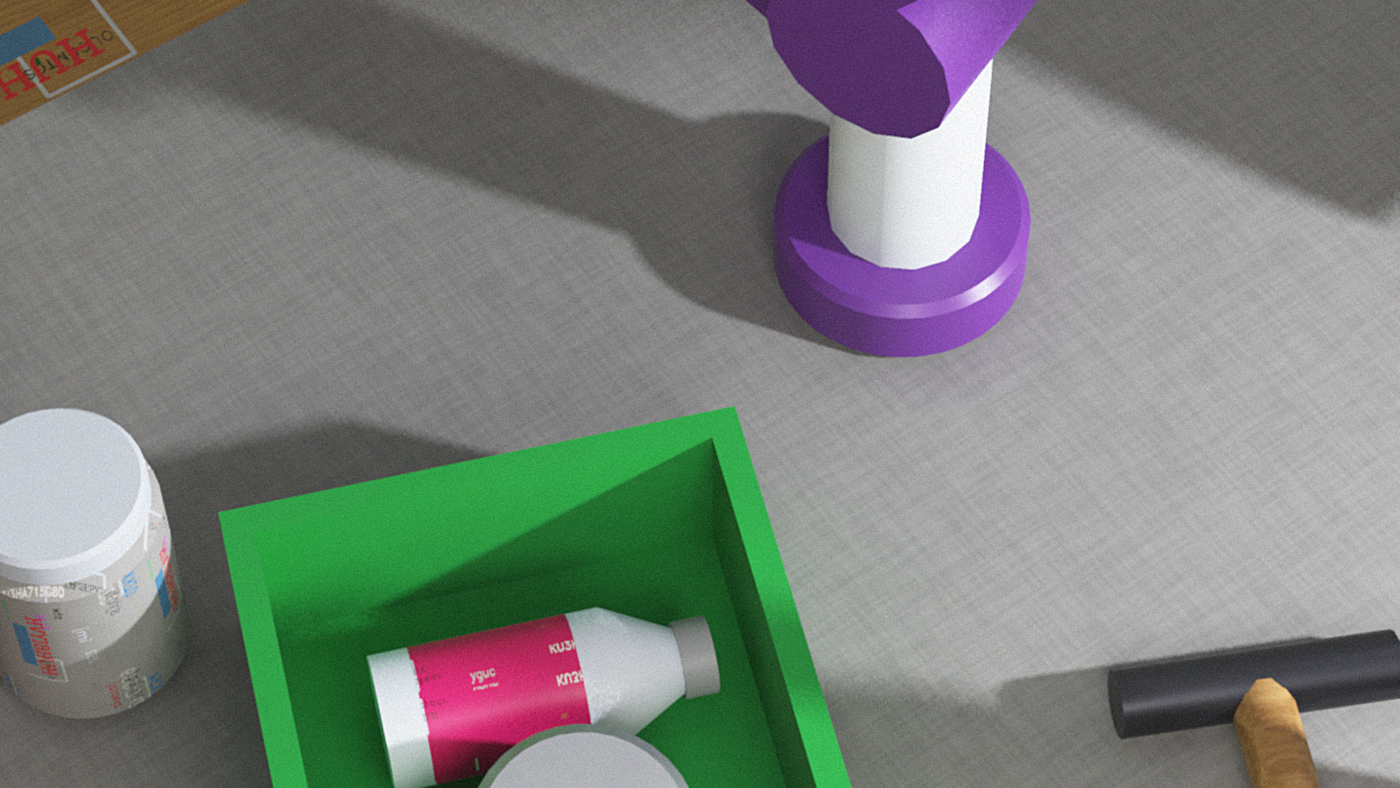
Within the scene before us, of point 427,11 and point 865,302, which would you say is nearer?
point 865,302

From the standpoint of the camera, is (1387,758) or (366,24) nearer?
(1387,758)

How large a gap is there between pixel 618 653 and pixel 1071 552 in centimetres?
20.1

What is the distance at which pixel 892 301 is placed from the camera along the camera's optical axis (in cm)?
145.0

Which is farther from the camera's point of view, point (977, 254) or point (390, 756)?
point (977, 254)

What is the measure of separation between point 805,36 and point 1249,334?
0.834 ft

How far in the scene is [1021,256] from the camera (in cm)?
146.8

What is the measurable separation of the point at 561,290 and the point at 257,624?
0.244 metres

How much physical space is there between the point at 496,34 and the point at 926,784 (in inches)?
16.30

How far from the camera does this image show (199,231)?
1.518m

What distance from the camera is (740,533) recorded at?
134.1cm

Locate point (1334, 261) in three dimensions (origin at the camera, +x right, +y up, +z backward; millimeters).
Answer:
(266, 56, -1504)

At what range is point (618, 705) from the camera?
1.333m

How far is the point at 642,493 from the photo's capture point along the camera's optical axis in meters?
1.385

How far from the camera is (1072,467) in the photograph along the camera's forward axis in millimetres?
1445

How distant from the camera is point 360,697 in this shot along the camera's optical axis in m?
1.383

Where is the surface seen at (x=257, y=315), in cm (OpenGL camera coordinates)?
(-18.4, 3.3, -149.2)

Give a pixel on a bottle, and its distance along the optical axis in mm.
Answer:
(530, 687), 1328 mm
